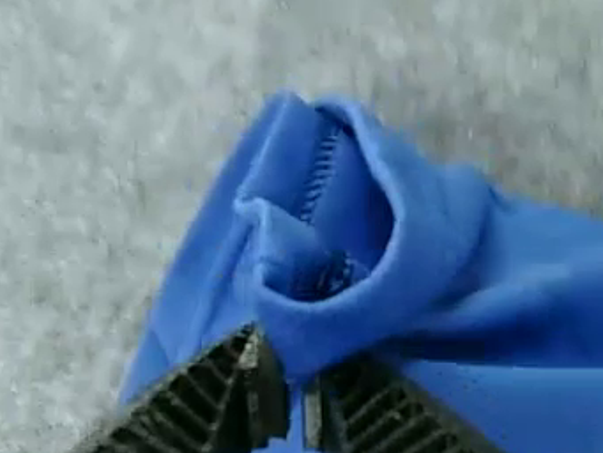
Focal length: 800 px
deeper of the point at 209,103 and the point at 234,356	point at 209,103
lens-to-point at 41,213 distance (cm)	22.4
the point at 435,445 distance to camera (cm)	9.8
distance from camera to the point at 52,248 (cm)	22.3
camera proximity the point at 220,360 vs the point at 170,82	point at 220,360
